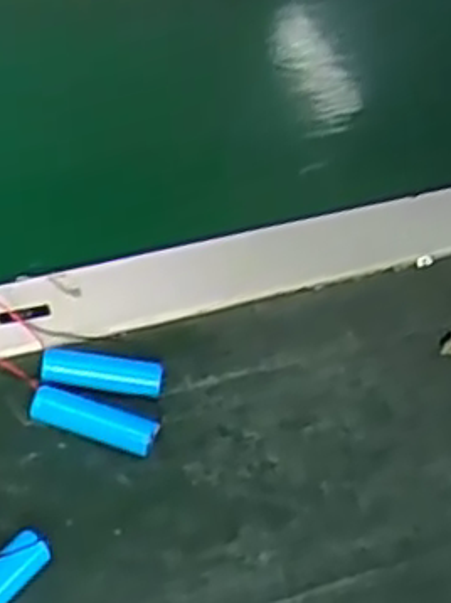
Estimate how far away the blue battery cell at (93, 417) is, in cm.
41.9
